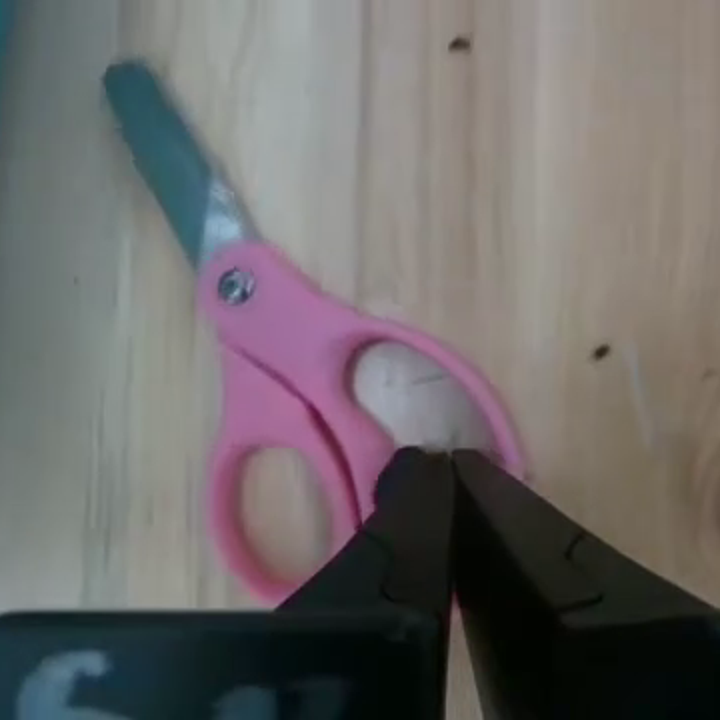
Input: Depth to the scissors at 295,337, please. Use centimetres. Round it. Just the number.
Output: 12
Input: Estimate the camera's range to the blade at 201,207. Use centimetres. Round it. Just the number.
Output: 12
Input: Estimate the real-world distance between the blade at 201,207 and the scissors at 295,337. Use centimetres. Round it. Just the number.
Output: 3
